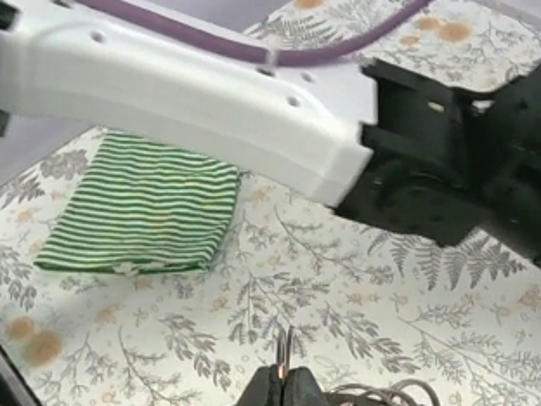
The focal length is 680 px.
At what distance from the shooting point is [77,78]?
312 mm

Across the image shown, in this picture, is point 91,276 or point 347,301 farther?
point 91,276

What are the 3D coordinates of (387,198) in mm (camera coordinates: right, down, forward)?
(59, -2, 347)

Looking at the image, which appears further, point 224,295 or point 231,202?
point 231,202

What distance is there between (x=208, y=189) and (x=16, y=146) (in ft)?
0.961

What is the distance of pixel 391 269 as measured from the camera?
2.070 feet

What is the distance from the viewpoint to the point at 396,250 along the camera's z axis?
64.6 cm

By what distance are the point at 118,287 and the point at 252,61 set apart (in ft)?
1.339

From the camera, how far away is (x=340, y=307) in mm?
613

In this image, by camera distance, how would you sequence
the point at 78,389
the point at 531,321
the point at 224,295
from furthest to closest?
the point at 224,295 > the point at 78,389 > the point at 531,321

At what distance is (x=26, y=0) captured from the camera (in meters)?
0.303

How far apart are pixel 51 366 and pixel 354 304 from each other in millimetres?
290

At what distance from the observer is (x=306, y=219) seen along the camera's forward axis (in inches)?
27.37

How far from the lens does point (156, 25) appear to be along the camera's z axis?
31.9 cm

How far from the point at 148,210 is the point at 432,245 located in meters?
0.300

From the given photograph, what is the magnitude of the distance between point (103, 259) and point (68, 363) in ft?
0.381

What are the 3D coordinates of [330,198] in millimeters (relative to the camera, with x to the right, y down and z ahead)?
(31, -2, 353)

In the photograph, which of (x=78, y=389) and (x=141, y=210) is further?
(x=141, y=210)

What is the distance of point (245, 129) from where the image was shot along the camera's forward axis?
0.330m

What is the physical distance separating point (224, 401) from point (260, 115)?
0.326 m

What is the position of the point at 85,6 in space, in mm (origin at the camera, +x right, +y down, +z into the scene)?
(-81, -85, 313)

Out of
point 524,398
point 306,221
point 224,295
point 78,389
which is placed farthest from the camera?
point 306,221

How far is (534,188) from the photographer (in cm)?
35.3
